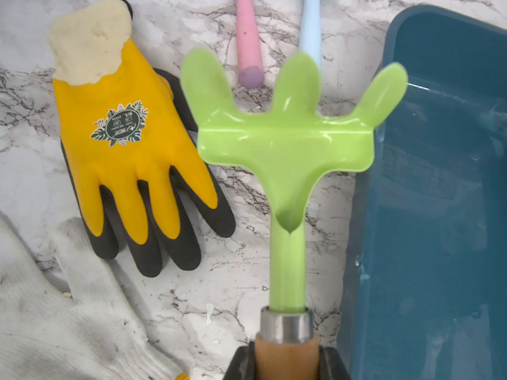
Query: Camera distance of the cream cuff at [92, 43]? Measure in metres. No need to be exact. Digits only.
Result: 0.21
Query: Camera distance of the hand rake at [286, 141]? Measure in metres. No need to be exact. Digits only.
Result: 0.09
Query: Camera distance of the soiled white knit glove at [16, 315]? Measure in metres. No need to be exact. Digits only.
Result: 0.18
Query: The cream cuff at [92, 43] width? Measure in metres. No need to be exact. Digits only.
Result: 0.06
Query: How far is the hand rake at [286, 141] from the soiled white knit glove at [16, 315]? Measure in metres. No need to be exact. Digits only.
Result: 0.22
